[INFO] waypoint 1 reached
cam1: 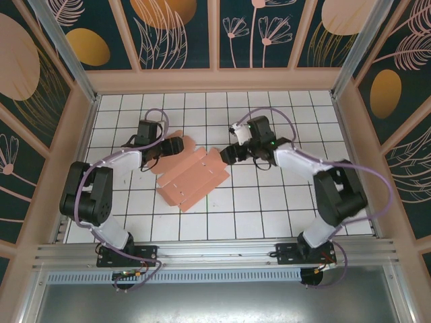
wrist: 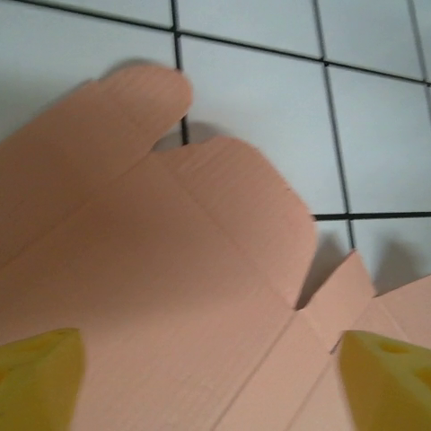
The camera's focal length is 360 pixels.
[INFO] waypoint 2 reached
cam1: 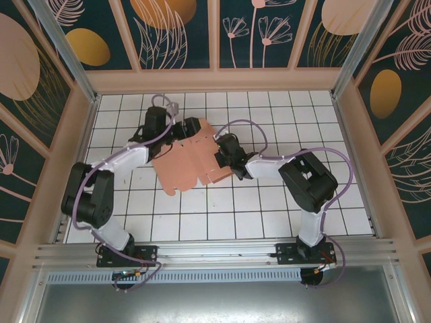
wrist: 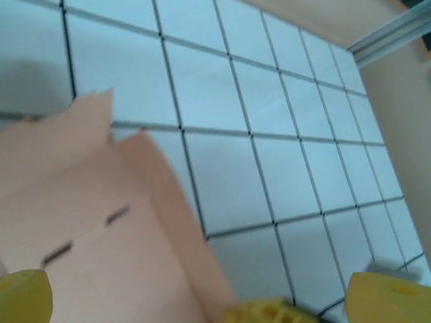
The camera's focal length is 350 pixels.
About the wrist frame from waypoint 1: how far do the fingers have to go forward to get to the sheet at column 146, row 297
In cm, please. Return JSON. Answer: {"result_cm": 5.3}
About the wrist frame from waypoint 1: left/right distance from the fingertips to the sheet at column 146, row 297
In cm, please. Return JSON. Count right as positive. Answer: {"right_cm": -2.8}
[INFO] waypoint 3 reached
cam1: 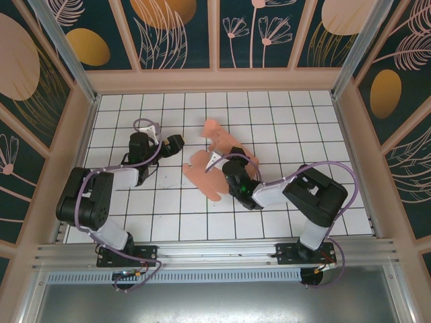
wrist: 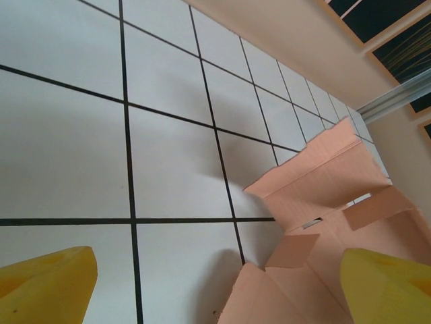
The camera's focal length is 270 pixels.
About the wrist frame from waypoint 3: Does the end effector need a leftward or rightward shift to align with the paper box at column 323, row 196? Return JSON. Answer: {"result": "right"}
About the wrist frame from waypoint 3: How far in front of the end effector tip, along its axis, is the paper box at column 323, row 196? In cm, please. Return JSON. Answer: {"result_cm": 12.2}
